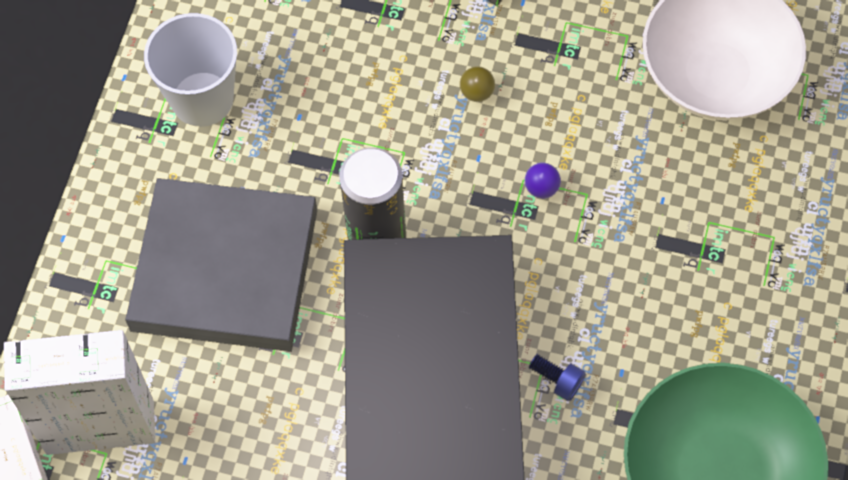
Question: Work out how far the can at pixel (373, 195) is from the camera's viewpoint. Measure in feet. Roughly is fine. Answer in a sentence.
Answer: From the viewpoint of this photo, the can at pixel (373, 195) is 5 ft away.

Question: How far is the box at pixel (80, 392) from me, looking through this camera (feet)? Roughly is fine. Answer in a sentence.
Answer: Judging by eye, the box at pixel (80, 392) is 5 ft from the camera.

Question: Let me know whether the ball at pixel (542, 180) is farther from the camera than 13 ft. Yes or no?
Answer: no

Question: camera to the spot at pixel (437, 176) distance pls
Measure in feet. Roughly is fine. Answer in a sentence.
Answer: From the lens, the spot at pixel (437, 176) is about 6 ft away.

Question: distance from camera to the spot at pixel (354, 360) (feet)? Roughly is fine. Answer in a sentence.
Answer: The camera is separated from the spot at pixel (354, 360) by 5 ft.

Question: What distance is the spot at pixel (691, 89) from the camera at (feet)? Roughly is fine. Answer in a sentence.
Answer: The z-distance from the camera to the spot at pixel (691, 89) is 6 ft.

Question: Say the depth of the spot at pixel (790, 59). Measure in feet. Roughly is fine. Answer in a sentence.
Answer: In camera coordinates, the spot at pixel (790, 59) has a depth of 6 ft.

